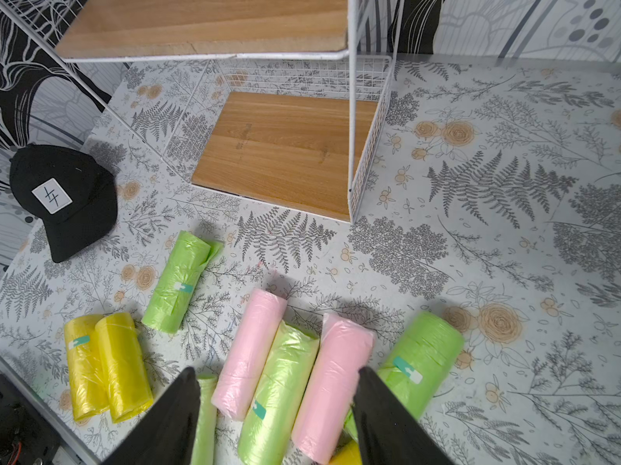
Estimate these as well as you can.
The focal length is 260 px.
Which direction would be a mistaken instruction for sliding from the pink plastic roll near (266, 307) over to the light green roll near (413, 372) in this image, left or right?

Left

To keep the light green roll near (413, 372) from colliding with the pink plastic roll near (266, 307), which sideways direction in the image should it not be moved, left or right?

Left

